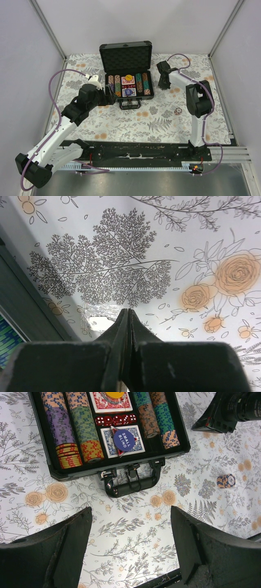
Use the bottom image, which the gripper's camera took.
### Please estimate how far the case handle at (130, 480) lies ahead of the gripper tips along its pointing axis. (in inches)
6.9 inches

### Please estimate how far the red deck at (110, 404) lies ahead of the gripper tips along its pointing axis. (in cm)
28.8 centimeters

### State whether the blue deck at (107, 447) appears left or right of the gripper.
Left

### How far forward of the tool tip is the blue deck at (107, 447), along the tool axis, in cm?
20.4 centimeters

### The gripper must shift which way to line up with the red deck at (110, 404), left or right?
Left

